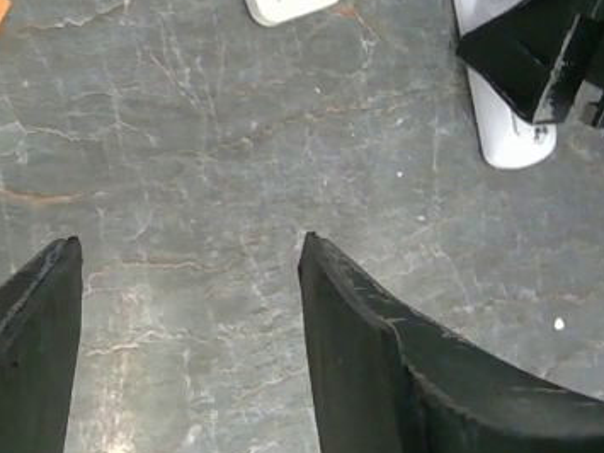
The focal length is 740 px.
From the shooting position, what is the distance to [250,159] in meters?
0.346

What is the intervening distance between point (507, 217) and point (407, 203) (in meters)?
0.068

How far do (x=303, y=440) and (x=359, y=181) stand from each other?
5.05 inches

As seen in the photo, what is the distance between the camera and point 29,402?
3.89 inches

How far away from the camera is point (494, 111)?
0.403m

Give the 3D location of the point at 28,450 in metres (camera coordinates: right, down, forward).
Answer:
(-0.037, 0.031, 0.098)

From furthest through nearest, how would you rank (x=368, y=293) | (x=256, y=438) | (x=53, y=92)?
(x=256, y=438) > (x=53, y=92) > (x=368, y=293)

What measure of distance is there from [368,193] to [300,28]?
0.294ft

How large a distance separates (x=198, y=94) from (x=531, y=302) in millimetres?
226

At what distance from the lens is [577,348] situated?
451 millimetres

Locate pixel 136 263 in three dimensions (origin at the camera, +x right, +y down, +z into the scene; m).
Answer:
(-0.073, 0.016, 0.319)

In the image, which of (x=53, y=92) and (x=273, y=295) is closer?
(x=53, y=92)

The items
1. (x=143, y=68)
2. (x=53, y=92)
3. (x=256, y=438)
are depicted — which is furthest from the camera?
(x=256, y=438)

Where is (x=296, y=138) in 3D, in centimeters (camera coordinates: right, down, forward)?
(-0.4, -4.3, 35.8)

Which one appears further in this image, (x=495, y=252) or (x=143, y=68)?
(x=495, y=252)

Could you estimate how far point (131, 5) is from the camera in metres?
0.315

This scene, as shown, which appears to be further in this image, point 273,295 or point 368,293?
point 273,295

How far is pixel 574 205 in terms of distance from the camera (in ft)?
1.475

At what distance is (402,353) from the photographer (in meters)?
0.093

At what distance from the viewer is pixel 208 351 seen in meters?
0.337

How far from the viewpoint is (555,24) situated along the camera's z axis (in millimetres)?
337

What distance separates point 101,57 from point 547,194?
0.266 meters

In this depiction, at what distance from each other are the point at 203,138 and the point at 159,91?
30 millimetres
